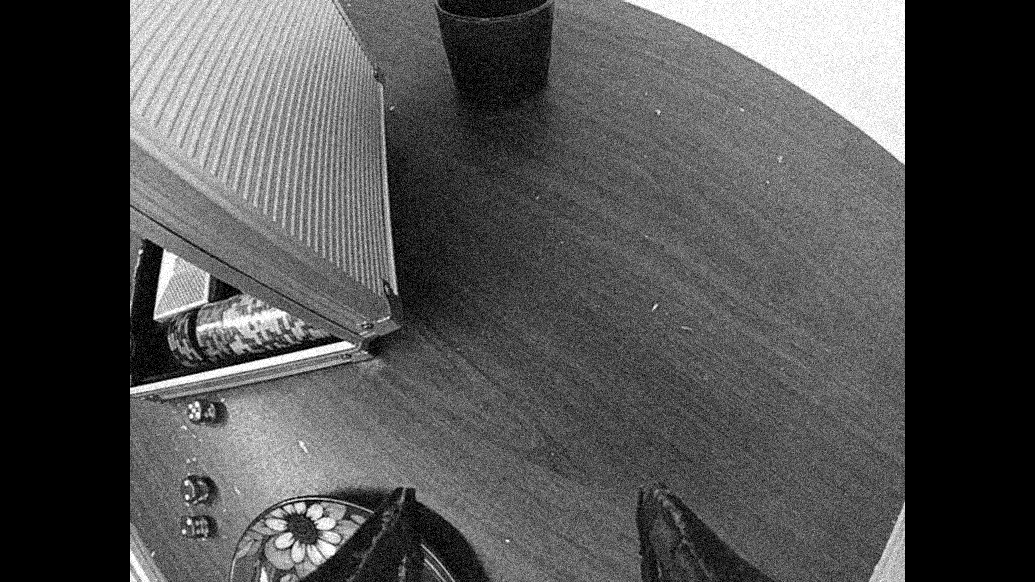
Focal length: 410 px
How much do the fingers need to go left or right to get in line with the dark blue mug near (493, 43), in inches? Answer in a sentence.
To line the gripper up with the dark blue mug near (493, 43), it needs to move 0.9 in left.
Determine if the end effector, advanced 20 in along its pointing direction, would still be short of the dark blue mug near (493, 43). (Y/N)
N
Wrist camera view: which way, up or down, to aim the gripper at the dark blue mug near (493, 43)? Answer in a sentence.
To face the dark blue mug near (493, 43) head-on, the arm should shift in its camera frame up.
